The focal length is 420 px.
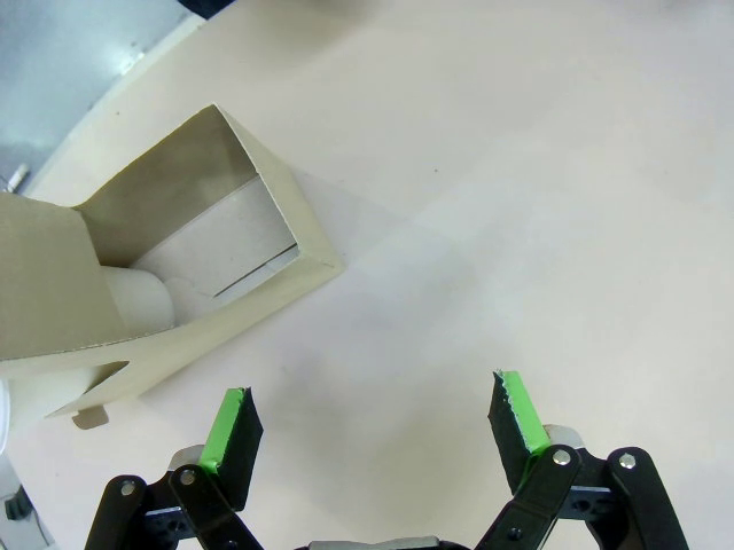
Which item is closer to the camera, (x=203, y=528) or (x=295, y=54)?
(x=203, y=528)

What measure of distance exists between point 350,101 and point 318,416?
19.9 centimetres

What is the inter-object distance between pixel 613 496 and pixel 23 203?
226 mm

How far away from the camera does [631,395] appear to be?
0.698 ft

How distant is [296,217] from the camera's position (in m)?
0.19

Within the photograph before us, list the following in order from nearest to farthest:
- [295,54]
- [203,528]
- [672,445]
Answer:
[203,528] < [672,445] < [295,54]

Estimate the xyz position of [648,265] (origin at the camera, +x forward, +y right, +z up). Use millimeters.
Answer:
(217, 175, 10)

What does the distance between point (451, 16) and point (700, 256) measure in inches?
9.29

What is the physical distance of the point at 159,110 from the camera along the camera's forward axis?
0.900 feet

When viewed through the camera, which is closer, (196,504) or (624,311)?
(196,504)

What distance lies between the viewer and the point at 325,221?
0.25m

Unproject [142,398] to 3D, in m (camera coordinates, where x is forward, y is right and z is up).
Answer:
(0.258, -0.159, -0.083)

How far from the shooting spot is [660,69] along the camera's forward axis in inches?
8.74

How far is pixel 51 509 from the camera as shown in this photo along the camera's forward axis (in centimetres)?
26.8

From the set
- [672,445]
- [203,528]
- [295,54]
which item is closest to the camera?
[203,528]

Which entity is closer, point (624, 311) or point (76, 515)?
point (624, 311)

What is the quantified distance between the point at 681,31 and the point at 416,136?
0.25m

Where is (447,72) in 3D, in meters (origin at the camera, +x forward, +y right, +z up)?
(0.245, 0.053, 0.136)

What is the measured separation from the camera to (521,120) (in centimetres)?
23.5

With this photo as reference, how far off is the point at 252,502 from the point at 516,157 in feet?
0.91

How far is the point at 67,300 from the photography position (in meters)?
0.14

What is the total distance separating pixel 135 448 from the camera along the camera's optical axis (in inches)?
10.10

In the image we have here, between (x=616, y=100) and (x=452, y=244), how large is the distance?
0.513 ft
